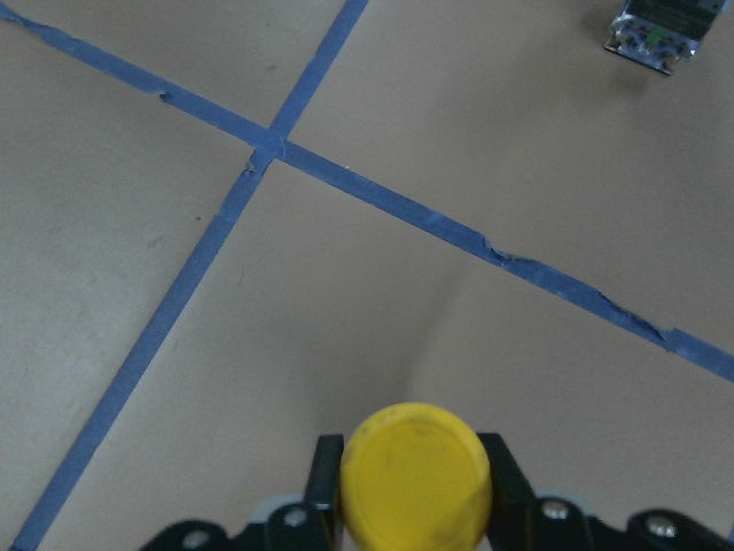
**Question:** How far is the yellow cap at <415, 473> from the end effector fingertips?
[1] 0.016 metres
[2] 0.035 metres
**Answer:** [2] 0.035 metres

